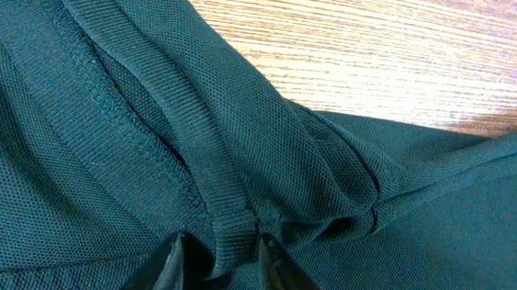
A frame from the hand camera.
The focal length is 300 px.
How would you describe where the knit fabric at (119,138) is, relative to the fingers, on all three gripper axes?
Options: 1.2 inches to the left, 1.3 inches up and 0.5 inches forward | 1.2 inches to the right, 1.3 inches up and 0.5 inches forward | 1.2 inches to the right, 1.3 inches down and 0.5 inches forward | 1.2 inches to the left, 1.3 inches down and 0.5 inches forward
1.2 inches to the left, 1.3 inches up and 0.5 inches forward
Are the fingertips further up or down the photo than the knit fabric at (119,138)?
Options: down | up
down
